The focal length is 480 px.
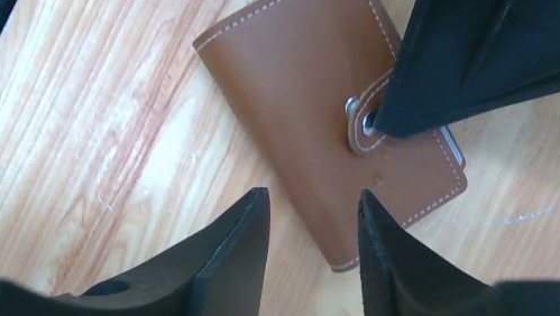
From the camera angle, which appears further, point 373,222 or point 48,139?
point 48,139

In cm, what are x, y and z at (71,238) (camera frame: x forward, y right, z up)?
(20.4, -8.3, -3.2)

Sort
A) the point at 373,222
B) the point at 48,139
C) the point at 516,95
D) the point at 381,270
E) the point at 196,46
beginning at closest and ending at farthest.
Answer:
1. the point at 381,270
2. the point at 373,222
3. the point at 516,95
4. the point at 196,46
5. the point at 48,139

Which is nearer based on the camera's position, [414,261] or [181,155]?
[414,261]

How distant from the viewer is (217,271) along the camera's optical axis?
8.6cm

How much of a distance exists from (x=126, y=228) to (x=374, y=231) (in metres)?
0.13

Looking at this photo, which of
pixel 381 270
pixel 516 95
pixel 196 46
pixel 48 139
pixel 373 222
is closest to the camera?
pixel 381 270

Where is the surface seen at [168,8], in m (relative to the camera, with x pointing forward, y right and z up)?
(0.195, -0.044, 0.060)

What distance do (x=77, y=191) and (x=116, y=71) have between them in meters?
0.05

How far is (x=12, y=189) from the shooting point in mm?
200

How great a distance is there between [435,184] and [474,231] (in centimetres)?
4.6

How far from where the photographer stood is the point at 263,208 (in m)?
0.13

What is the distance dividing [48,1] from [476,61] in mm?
160

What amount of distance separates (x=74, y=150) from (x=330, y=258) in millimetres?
110

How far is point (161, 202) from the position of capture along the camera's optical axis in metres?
0.20

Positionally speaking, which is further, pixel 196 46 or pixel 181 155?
pixel 181 155

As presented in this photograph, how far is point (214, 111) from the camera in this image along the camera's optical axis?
202 mm

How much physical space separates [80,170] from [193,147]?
45mm

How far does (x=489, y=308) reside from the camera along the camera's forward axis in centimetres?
3.3

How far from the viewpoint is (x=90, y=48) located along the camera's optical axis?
195 mm

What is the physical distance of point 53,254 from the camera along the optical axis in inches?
8.05

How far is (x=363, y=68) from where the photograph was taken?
0.581ft

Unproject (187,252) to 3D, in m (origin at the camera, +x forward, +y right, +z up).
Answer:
(0.097, -0.018, -0.018)
